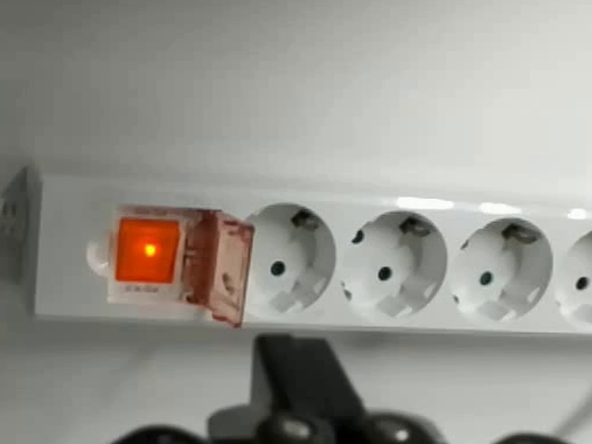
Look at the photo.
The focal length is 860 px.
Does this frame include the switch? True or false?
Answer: true
